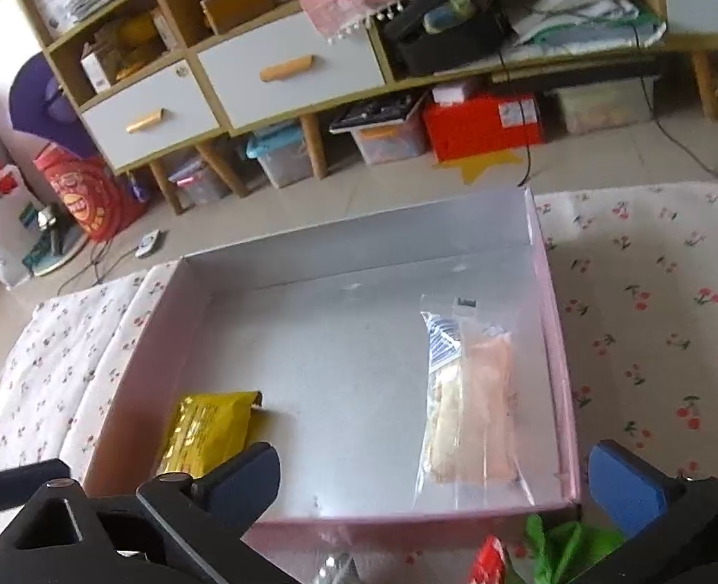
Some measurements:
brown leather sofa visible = No
pixel of the yellow snack pack = (206, 427)
pink box in view = Yes
sensor-to-spot at (406, 462) distance = 24 cm
